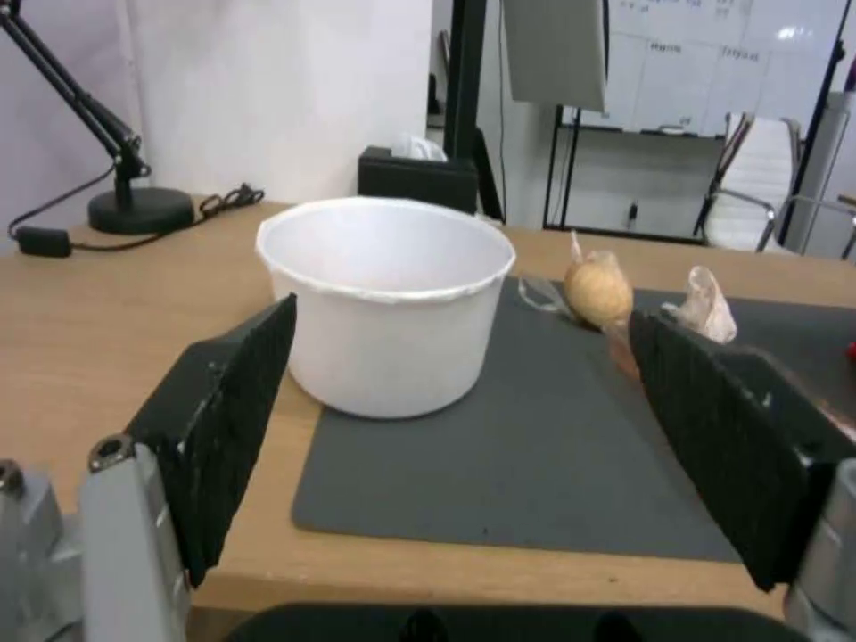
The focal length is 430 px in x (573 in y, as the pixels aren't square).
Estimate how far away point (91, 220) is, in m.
0.634
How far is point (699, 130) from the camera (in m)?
2.806
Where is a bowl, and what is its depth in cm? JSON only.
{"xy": [385, 303], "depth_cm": 29.4}
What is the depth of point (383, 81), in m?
0.786
